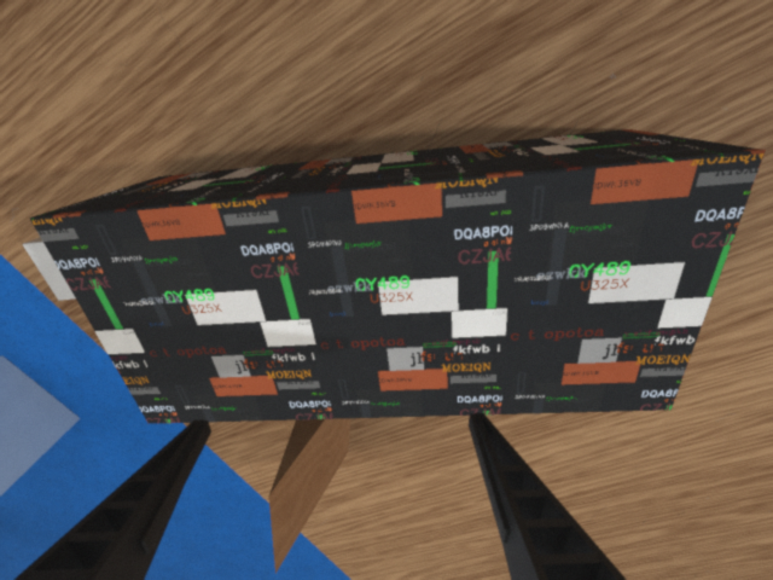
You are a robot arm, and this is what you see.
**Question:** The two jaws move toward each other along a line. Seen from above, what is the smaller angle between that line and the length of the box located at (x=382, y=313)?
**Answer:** 5°

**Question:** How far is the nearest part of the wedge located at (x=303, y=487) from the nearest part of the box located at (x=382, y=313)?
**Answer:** 0.039 m

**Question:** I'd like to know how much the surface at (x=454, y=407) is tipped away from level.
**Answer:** 0°

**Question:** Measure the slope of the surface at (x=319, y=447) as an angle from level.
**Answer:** 71°

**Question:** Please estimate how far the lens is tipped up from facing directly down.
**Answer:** 28°

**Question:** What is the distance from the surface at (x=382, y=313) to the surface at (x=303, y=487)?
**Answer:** 0.150 m

